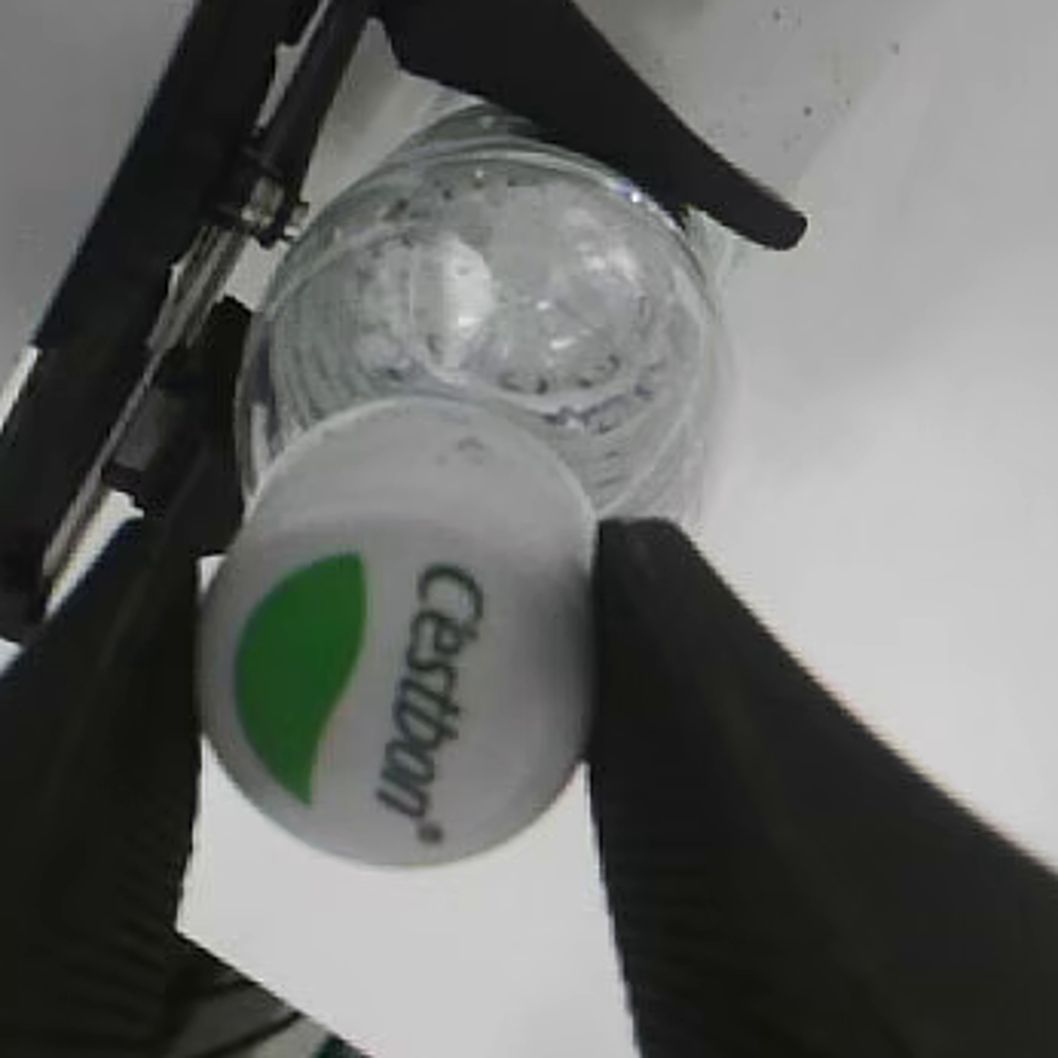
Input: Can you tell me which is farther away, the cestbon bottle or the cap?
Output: cestbon bottle
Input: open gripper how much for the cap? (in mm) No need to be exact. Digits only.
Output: 29
